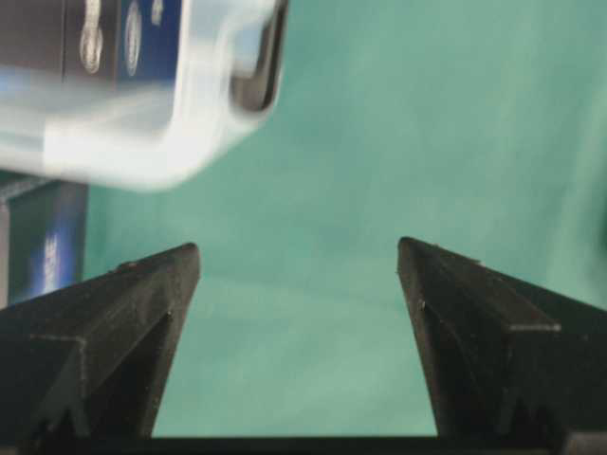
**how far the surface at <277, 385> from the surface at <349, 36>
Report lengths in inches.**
8.6in

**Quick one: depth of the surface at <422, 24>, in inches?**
13.0in

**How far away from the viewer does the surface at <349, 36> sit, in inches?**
13.2in

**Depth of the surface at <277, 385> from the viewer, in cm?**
39.7cm

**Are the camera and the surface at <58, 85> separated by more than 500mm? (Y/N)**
N

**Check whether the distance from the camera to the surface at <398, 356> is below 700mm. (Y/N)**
Y

